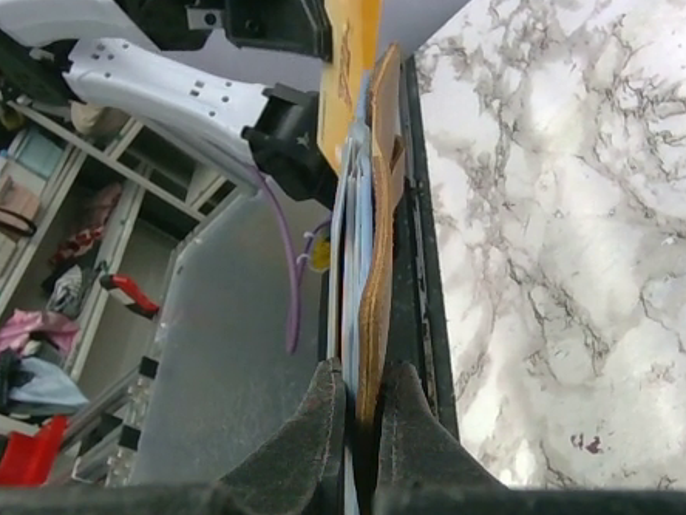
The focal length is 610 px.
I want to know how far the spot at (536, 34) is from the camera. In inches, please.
22.8 inches.
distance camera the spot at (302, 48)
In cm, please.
26.7 centimeters.
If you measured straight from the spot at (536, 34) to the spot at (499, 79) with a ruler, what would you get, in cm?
5.3 centimeters.
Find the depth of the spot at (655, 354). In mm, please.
317 millimeters.
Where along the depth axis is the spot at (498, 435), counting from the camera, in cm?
37.5 centimeters.
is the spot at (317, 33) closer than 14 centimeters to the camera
No.
